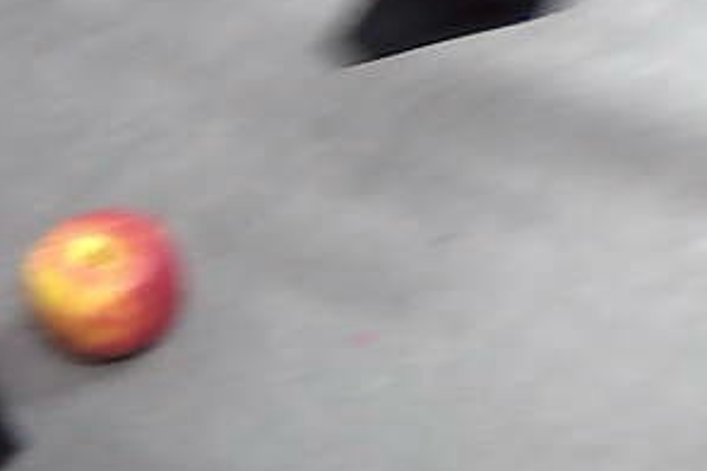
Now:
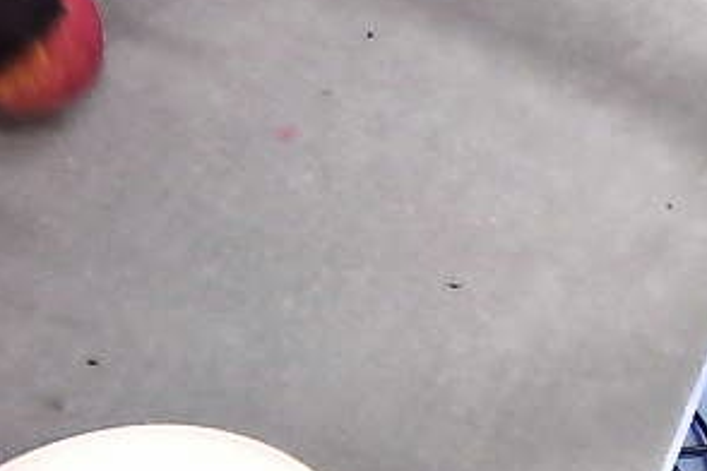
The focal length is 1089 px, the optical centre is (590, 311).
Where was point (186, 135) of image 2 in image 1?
[268, 345]
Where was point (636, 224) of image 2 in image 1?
[705, 417]
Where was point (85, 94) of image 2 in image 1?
[173, 311]
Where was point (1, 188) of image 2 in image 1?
[94, 405]
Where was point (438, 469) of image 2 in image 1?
out of view
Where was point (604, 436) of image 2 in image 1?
out of view
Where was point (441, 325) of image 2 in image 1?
out of view
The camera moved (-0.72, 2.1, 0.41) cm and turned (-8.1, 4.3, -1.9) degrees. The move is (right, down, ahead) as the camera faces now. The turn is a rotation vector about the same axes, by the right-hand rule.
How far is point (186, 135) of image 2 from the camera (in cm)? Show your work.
Same point in image 1: (268, 345)
Lens distortion: small
Corrected for the turn = (268, 345) rotated by (8.1, -4.3, 1.9) degrees = (176, 177)
Parallax in y = 177 − 135 = 42 px
Pixels from centre = 177 − 311 = -134 px
Depth = (focal length × move down − pixels from centre × move ahead) / parallax = (1089 × 2.1 − (-134) × 0.41) / 42 = (2286.9 − (-54.94)) / 42 = 2341.84 / 42 = 55.8 cm
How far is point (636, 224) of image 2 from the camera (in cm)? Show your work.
Same point in image 1: (705, 417)
Lens distortion: small
Corrected for the turn = (705, 417) rotated by (8.1, -4.3, 1.9) degrees = (621, 265)
Parallax in y = 265 − 224 = 41 px
Pixels from centre = 265 − 311 = -46 px
Depth = (focal length × move down − pixels from centre × move ahead) / parallax = (1089 × 2.1 − (-46) × 0.41) / 41 = (2286.9 − (-18.86)) / 41 = 2305.76 / 41 = 56.2 cm
